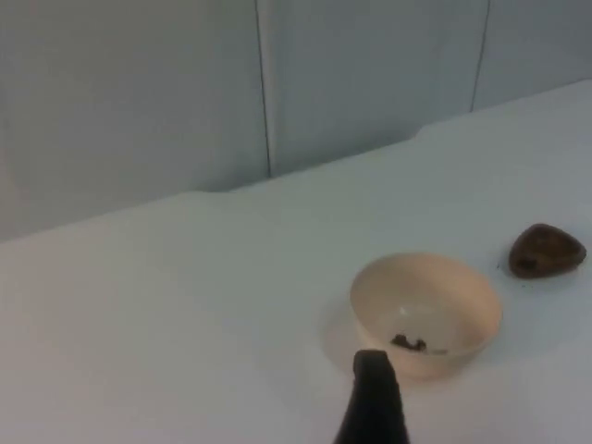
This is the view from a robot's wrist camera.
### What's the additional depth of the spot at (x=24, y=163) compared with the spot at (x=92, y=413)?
16.6 centimetres

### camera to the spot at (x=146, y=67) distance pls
70.2 centimetres

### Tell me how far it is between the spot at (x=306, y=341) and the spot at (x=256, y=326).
6.0 centimetres

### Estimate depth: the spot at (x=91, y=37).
65.1 centimetres

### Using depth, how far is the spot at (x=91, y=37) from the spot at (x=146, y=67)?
7.3 centimetres

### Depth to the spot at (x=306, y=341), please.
60.4 centimetres

